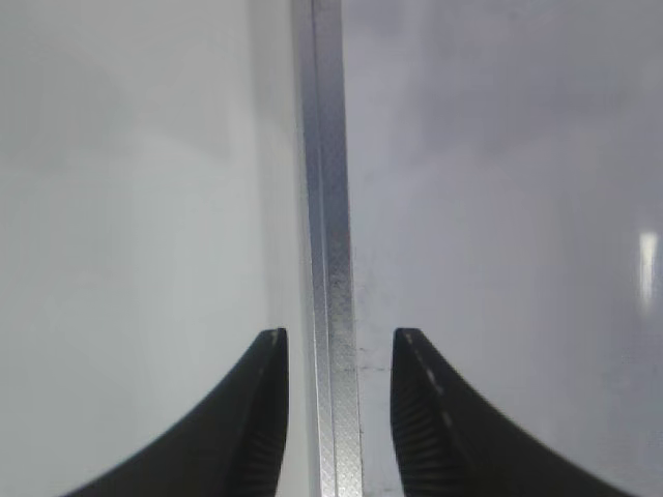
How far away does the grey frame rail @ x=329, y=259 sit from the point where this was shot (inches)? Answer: About 7.8 in from the camera.
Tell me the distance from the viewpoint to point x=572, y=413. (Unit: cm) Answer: It's roughly 21.7 cm from the lens.
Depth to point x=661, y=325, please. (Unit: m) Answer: Point x=661, y=325 sits about 0.223 m away.
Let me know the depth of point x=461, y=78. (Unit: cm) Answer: Roughly 20.5 cm from the viewpoint.
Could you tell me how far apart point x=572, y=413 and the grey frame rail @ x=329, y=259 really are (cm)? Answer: My estimate is 12.3 cm.
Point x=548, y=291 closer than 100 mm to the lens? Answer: nope
